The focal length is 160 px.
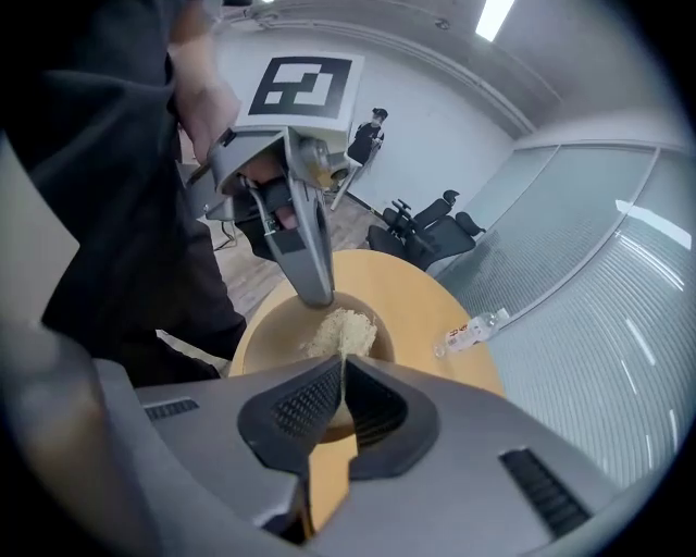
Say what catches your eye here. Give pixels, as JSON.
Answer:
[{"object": "bowl", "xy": [276, 321]}]

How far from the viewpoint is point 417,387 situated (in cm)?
6.3

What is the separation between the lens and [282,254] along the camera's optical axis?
99 mm

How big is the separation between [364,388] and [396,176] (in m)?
3.069

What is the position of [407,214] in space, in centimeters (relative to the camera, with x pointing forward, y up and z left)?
(172.5, 68.5, -67.1)

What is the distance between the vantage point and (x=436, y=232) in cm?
150.2

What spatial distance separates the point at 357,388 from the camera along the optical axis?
0.092 m

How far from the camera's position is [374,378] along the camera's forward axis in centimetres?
7.8

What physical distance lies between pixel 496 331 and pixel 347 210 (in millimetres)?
2604

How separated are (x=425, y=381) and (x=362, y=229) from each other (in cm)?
243.7

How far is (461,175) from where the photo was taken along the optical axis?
2040 mm

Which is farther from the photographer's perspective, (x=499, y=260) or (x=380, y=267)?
(x=499, y=260)

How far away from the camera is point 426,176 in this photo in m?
2.282

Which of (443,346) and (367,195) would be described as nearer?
(443,346)

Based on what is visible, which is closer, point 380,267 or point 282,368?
point 282,368

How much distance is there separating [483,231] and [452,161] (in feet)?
5.453

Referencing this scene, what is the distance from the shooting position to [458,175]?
2064 mm

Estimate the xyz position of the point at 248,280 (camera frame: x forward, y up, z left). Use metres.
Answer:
(1.077, -0.032, 0.714)
